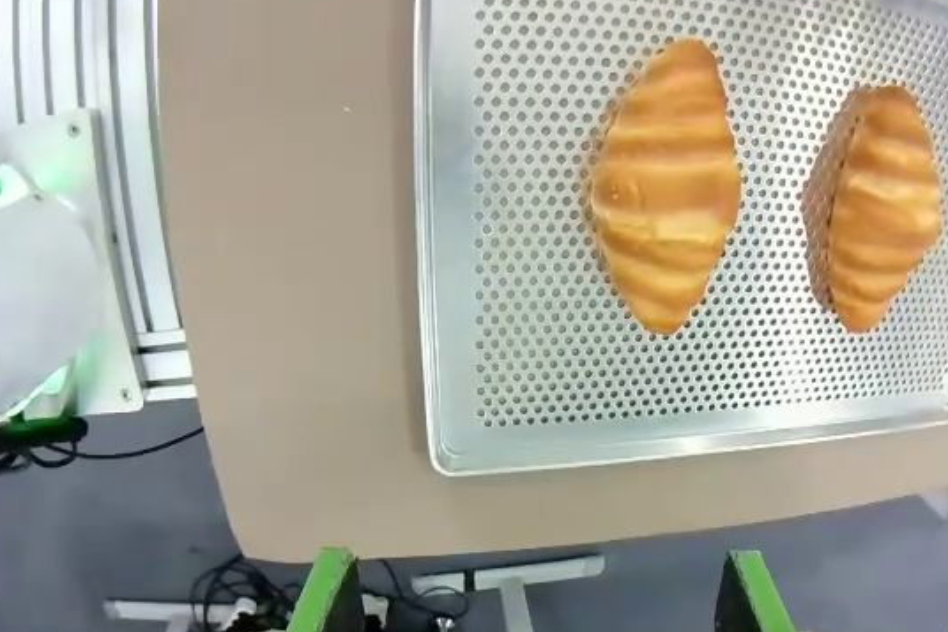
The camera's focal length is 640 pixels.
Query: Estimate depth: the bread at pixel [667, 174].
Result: About 27.0 cm.
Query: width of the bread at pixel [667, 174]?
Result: I'd put it at 6.8 cm.
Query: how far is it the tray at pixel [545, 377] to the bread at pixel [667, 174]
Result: About 13.6 cm.
